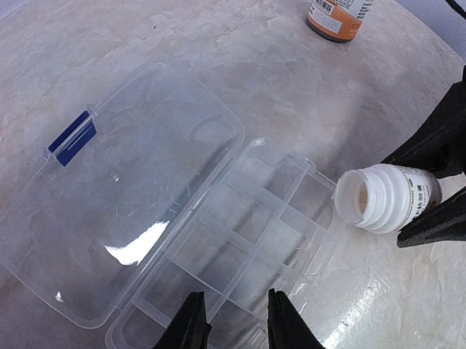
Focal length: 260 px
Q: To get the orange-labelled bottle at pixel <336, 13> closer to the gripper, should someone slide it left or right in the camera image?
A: left
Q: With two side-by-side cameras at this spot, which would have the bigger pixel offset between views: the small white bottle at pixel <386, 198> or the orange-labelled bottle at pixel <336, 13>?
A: the small white bottle
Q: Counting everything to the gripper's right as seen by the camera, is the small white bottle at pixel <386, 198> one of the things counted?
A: yes
